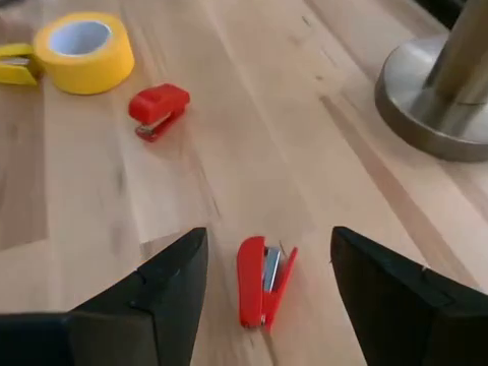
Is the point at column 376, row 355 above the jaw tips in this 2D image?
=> No
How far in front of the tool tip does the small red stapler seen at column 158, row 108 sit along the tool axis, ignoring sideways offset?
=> 10.0 cm
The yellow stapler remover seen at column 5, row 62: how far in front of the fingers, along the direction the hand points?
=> 14.1 cm
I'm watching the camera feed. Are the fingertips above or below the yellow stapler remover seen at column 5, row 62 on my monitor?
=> Below
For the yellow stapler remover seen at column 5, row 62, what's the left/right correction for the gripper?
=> 17.4 cm left
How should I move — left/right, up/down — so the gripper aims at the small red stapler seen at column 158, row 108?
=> 6.1 cm left, then 2.9 cm up
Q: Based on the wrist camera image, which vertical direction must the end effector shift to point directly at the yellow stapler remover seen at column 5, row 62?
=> Up
